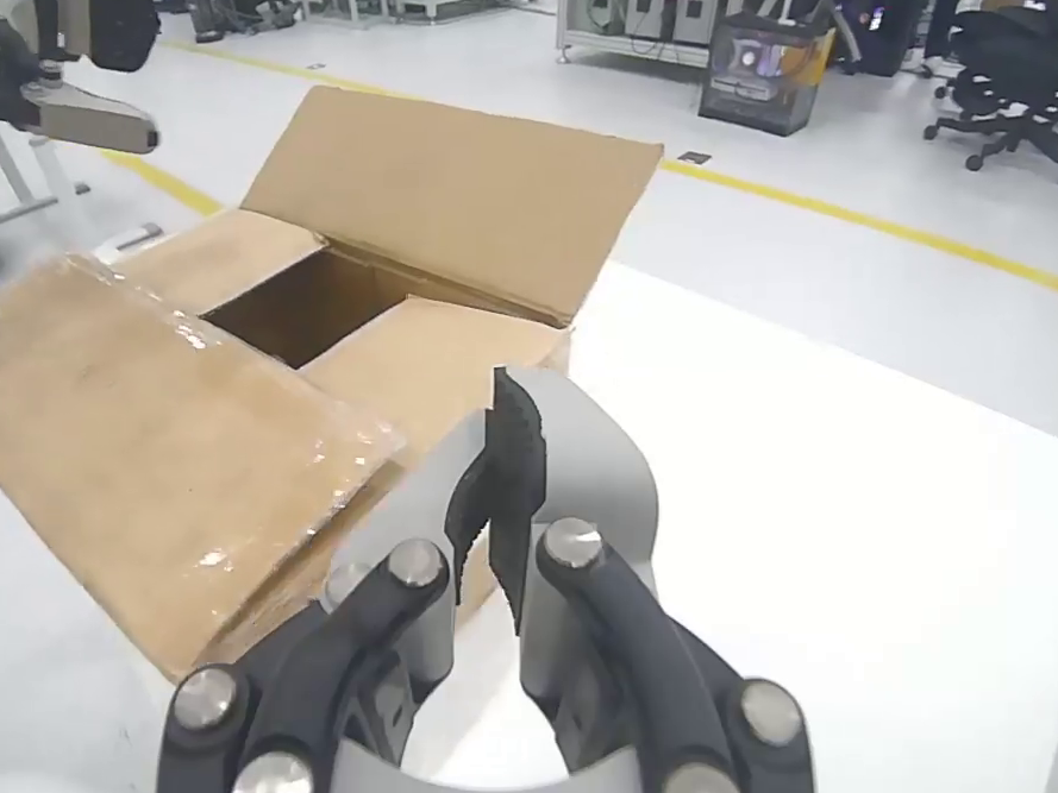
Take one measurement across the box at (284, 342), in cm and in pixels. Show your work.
Physical span ≈ 34.8 cm
Edges: (40, 533), (560, 127)
Apparent span = √((560 - 40)² + (533 - 127)²) = 660 px
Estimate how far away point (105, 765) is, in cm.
85.3
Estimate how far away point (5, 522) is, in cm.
117.3
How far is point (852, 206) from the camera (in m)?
2.069
